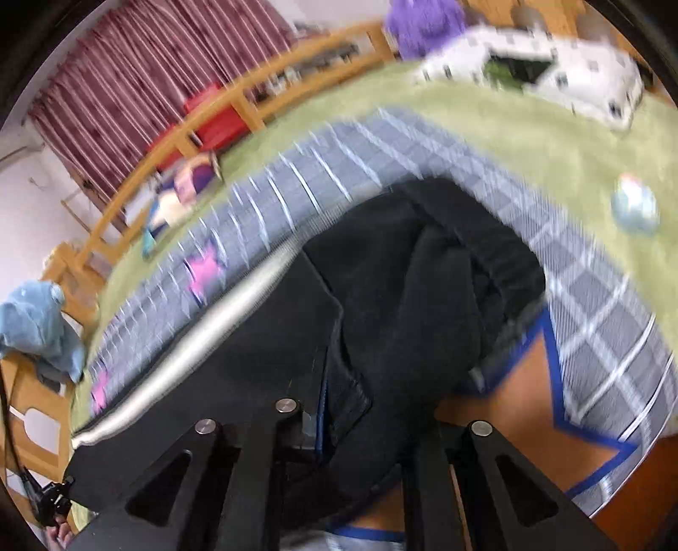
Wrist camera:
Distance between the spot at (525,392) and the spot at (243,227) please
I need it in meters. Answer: 0.42 metres
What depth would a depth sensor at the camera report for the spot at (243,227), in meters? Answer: 0.39 metres
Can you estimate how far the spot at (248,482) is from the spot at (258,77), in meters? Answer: 1.13 metres
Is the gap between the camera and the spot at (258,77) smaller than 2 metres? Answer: Yes
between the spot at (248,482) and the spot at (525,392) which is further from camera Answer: The spot at (525,392)
